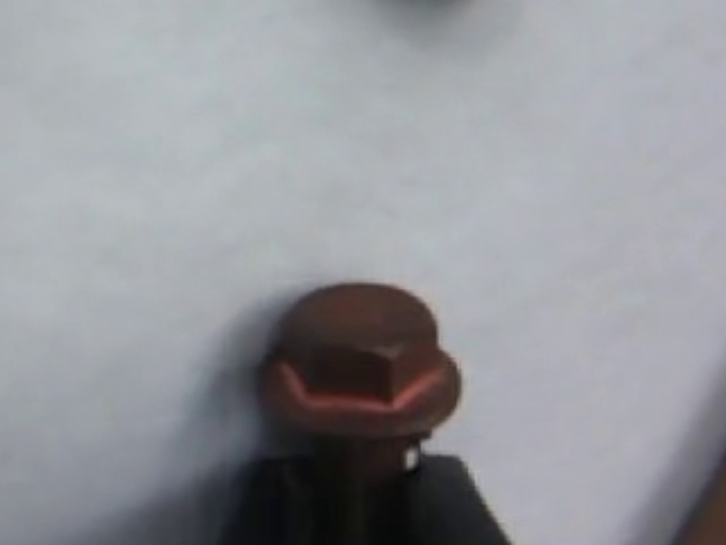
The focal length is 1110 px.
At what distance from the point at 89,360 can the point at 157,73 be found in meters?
0.028

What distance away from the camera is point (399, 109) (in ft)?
0.367

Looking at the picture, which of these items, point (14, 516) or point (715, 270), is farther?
point (715, 270)

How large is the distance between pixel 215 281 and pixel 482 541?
0.115 ft

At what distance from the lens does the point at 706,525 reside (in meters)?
0.161

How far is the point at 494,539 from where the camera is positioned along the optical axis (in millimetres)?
98

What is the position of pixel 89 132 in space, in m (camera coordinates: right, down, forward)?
(-0.024, -0.012, 0.097)

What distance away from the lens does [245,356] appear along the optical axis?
0.113 m

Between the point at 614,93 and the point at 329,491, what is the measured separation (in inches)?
2.22

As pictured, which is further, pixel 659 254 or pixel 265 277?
pixel 659 254

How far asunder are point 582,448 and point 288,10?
74mm

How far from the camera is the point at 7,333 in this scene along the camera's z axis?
10.0cm

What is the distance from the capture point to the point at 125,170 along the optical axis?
0.100 m

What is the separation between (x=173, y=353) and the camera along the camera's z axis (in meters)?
0.109

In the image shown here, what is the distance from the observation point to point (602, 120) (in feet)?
0.419

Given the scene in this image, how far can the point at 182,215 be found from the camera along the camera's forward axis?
0.104 metres

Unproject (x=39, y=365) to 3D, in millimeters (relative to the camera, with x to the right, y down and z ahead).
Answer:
(-30, 9, 103)

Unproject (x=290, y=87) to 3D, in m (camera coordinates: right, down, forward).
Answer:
(-0.007, -0.018, 0.105)

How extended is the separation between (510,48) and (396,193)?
0.020 m

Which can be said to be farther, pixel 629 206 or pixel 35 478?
pixel 629 206

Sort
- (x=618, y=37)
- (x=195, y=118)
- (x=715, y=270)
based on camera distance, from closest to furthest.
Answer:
(x=195, y=118) < (x=618, y=37) < (x=715, y=270)

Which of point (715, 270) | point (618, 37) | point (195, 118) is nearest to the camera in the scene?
point (195, 118)

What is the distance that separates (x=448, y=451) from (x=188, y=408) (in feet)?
0.117
